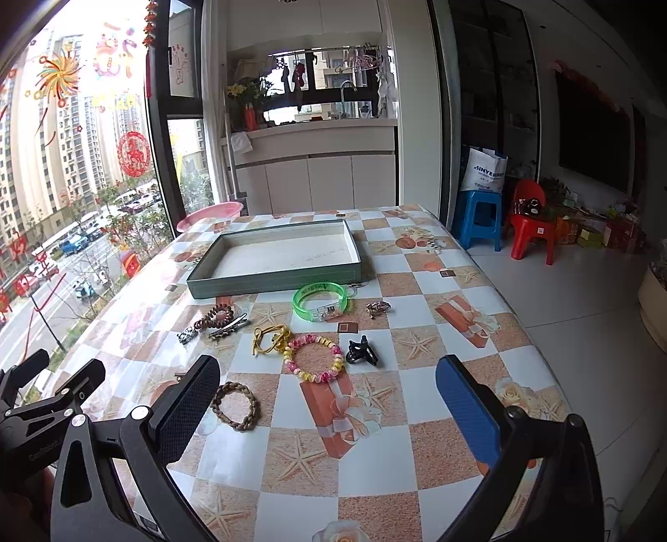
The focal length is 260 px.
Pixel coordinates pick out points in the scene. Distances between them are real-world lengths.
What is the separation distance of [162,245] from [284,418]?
1.39 meters

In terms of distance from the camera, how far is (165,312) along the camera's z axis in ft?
1.21

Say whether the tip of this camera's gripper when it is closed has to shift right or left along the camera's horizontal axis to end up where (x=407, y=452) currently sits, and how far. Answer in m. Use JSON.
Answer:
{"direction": "right", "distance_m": 0.068}

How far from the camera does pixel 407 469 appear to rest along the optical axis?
16.3cm

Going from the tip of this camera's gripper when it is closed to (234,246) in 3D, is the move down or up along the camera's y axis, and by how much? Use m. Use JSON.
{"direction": "up", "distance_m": 0.125}

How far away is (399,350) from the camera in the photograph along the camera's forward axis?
0.28m

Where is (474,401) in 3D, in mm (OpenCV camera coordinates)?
(50, 39, 69)

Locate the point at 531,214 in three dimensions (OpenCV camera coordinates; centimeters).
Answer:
(150.7, -51.5, 139.1)

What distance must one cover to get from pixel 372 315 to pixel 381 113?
1.94 metres

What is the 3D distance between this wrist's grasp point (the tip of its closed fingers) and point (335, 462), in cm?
12.2

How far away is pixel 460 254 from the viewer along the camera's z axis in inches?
17.48

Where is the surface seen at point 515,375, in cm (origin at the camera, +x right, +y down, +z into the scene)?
(20.6, 10.0, 21.2)

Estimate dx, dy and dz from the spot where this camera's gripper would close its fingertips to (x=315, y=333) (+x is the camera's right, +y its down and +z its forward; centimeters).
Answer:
(-1.5, 2.4, 18.6)

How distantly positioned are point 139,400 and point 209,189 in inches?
69.67

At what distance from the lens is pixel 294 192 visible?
1660mm

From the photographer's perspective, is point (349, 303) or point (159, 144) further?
point (159, 144)

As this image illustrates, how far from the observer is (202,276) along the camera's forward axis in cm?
43.6

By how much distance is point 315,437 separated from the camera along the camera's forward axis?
0.20 meters

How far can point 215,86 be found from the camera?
1.22m

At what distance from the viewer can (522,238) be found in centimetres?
139.2

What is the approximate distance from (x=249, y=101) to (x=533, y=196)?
2.22 metres

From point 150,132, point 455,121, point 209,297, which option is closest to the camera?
point 209,297

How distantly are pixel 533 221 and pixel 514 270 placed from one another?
15.54 inches

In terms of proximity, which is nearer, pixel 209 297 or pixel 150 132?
pixel 209 297

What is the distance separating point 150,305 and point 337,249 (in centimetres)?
37.5

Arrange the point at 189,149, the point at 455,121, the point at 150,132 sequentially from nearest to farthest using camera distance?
the point at 150,132, the point at 455,121, the point at 189,149
